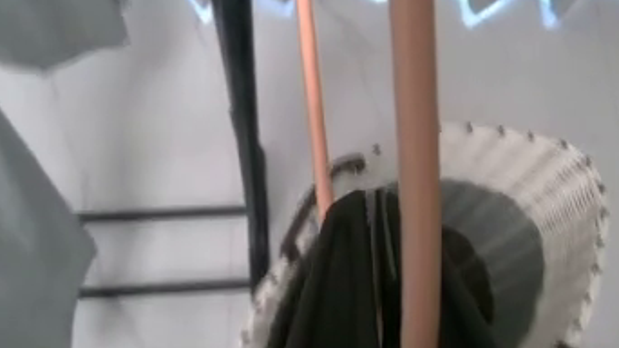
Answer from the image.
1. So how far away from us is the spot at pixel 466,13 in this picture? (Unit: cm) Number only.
134
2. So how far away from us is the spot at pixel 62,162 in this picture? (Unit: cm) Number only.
116
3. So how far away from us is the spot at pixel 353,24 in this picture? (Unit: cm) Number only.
131
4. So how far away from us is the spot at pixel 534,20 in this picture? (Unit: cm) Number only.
135
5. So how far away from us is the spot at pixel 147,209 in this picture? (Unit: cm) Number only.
112
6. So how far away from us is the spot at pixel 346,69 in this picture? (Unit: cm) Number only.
127
